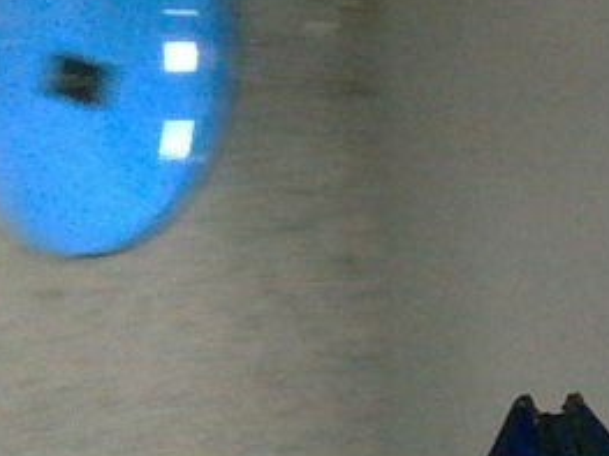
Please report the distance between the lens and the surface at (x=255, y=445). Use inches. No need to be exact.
12 in
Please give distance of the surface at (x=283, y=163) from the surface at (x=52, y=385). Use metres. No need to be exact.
0.14 m
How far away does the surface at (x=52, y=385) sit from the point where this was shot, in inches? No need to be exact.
15 in
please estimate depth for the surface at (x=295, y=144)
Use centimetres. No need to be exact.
30 cm
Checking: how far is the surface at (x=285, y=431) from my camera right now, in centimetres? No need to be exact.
30 cm
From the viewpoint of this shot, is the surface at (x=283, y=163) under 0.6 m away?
Yes
